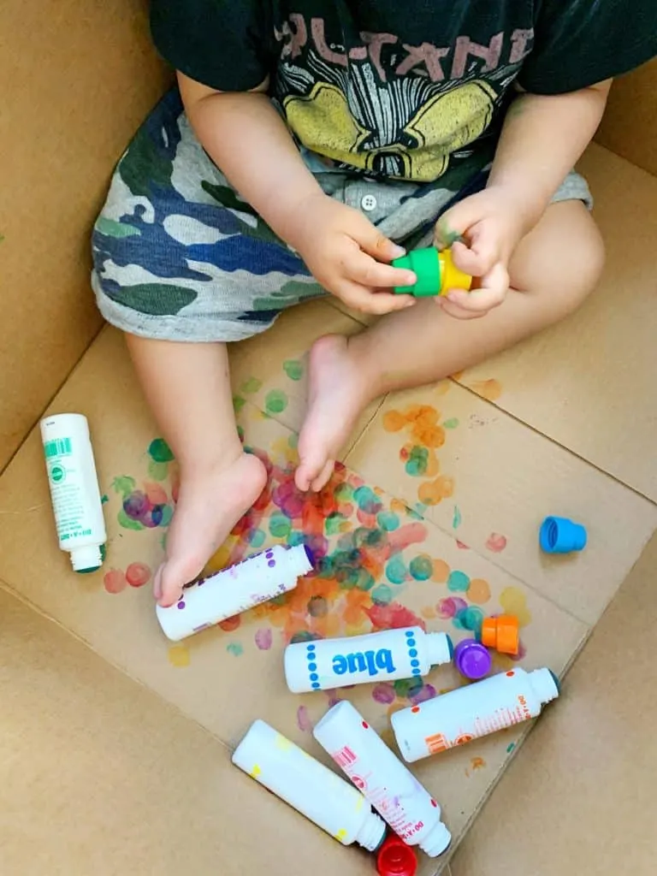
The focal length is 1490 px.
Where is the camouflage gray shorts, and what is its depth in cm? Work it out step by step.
Position in the image: (225, 241)
Opposite edges: (96, 255), (586, 185)
Apparent size = √((586 − 96)² + (255 − 185)²) = 495 px
Real size ≈ 36.1 cm
Depth = focal length × real size ÷ apparent size = 1490 × 36.1 ÷ 495 = 108.7 cm
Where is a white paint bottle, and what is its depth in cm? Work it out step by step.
Position in the image: (364, 658)
Opposite edges: (286, 670), (452, 646)
Apparent size = √((452 − 286)² + (670 − 646)²) = 168 px
Real size ≈ 12.4 cm
Depth = focal length × real size ÷ apparent size = 1490 × 12.4 ÷ 168 = 110.0 cm
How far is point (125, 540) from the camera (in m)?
1.145
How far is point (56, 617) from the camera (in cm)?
113.0
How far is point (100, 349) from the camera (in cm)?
118.1
